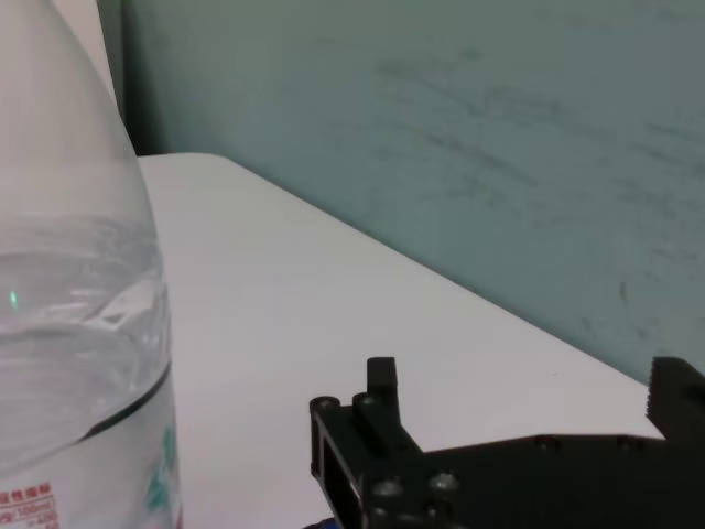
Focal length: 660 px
[request] Tell me the distance from the viewpoint to the spot at 246,344.
[reply] 41.0cm
[request] Tell me: the spot at 129,352 or the spot at 301,367, which is nearer the camera?
[reply] The spot at 129,352
[request] Taking depth into account, what's the distance between the spot at 301,367 and the spot at 433,338?
[reply] 8.9cm
[request] How far is the spot at 53,347 from the spot at 246,344?
[reply] 29.5cm
[request] So which is further, the spot at 433,338 or the spot at 154,193?
[reply] The spot at 154,193
[request] How far is the spot at 154,193 from the spot at 379,470?
[reply] 63.9cm
